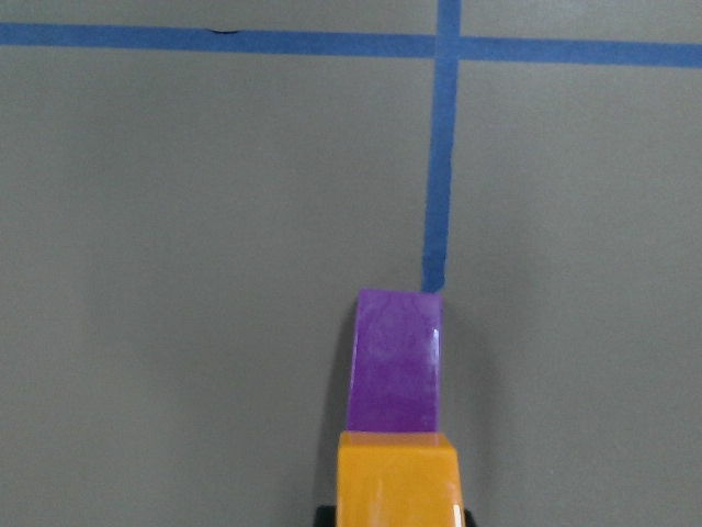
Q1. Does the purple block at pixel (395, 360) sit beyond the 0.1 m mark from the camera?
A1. Yep

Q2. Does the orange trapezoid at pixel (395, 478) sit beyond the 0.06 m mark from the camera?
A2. Yep

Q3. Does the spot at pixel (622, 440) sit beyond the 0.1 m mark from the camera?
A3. Yep

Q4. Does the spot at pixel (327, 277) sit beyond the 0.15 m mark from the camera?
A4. Yep

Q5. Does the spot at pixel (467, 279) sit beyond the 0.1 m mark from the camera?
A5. Yep

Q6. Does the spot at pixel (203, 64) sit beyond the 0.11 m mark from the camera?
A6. Yep

